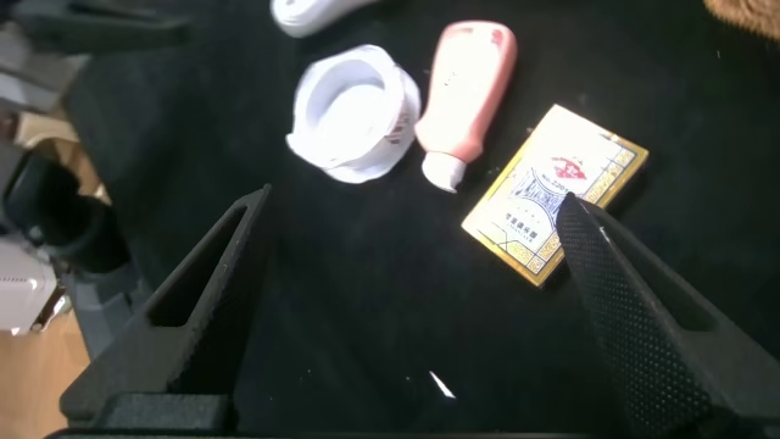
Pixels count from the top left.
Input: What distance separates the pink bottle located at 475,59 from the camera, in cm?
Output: 25.7 centimetres
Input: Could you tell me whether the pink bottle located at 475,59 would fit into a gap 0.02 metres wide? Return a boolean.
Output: False
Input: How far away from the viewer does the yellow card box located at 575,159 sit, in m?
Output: 0.229 metres
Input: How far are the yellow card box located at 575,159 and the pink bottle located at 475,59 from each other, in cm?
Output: 9.1 centimetres
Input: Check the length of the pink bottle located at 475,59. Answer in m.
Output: 0.109 metres
